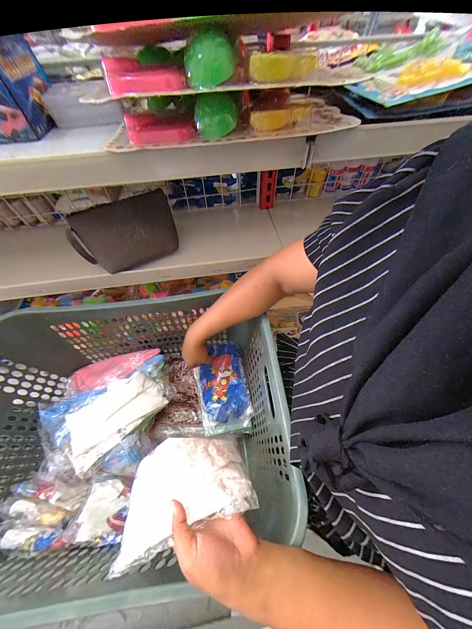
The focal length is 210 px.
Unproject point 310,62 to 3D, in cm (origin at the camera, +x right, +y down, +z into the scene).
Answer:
(9.1, -30.8, 25.8)

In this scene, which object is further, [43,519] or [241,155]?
[43,519]

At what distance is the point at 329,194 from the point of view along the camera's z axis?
65.3 cm

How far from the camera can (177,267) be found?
0.480m

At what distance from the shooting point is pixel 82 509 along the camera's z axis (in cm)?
38.9

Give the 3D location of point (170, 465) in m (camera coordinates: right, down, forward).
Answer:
(-0.092, 0.213, 0.298)

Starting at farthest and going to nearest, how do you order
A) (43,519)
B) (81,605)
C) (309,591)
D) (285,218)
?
(285,218) > (43,519) > (81,605) > (309,591)

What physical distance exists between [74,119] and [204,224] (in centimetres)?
33.9

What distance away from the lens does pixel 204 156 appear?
0.300 meters

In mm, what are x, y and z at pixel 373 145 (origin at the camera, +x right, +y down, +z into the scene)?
(211, -260, 326)

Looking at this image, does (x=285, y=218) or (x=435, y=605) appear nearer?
(x=435, y=605)

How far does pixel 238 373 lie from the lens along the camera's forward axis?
0.577m

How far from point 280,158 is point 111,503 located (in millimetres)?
670

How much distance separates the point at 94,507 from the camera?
389mm

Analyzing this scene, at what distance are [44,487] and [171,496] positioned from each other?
0.329m

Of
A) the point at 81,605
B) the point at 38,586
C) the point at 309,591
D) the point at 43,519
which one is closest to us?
the point at 309,591

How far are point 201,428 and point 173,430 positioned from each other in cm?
6.8

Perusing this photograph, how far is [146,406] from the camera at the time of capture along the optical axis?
459 mm

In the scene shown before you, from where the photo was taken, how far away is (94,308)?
448 millimetres

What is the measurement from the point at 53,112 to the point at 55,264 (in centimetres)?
46.0

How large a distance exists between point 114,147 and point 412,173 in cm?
34.5

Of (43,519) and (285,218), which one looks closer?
(43,519)

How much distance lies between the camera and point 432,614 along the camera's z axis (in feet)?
0.506
